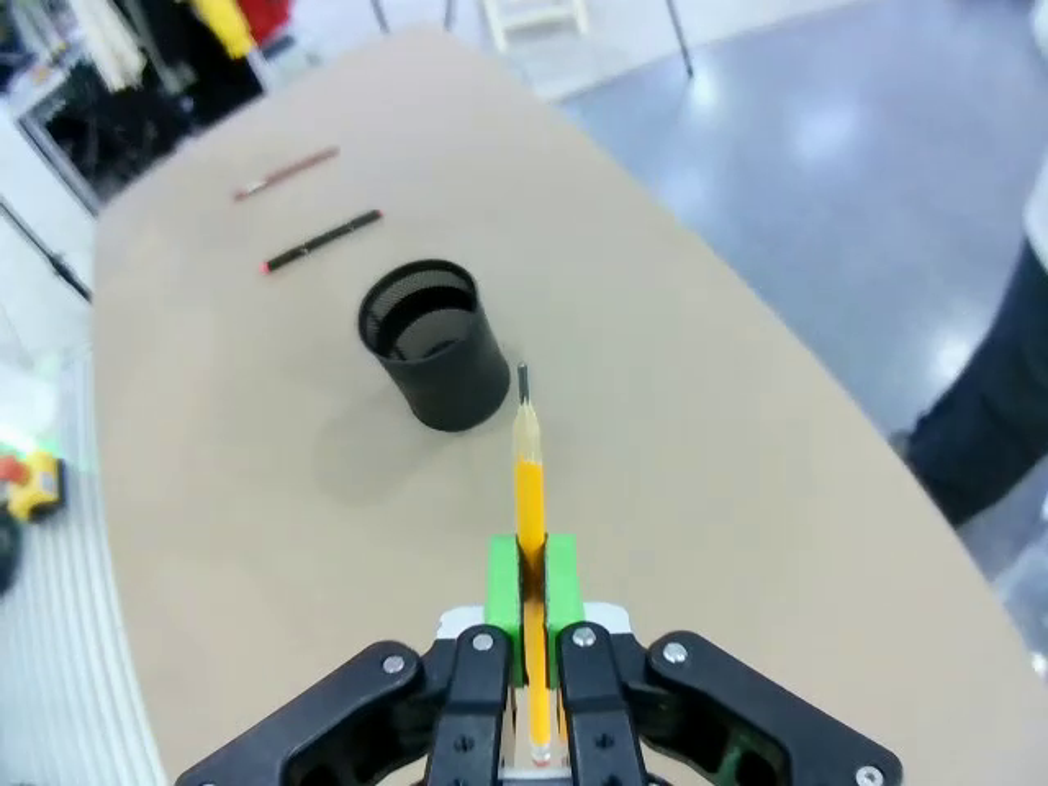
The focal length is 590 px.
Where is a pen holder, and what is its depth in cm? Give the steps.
Pixel: (423, 326)
Edge pixels: (390, 272), (492, 414)
Apparent span = √((492 - 390)² + (414 - 272)²) = 175 px
Real span ≈ 12.6 cm
Distance = focal length · real span / apparent span = 590 · 12.6 / 175 = 42.5 cm
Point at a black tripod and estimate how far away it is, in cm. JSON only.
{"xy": [63, 271], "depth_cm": 85.9}
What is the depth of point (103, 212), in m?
0.715
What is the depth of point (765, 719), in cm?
9.1
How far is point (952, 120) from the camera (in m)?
1.758
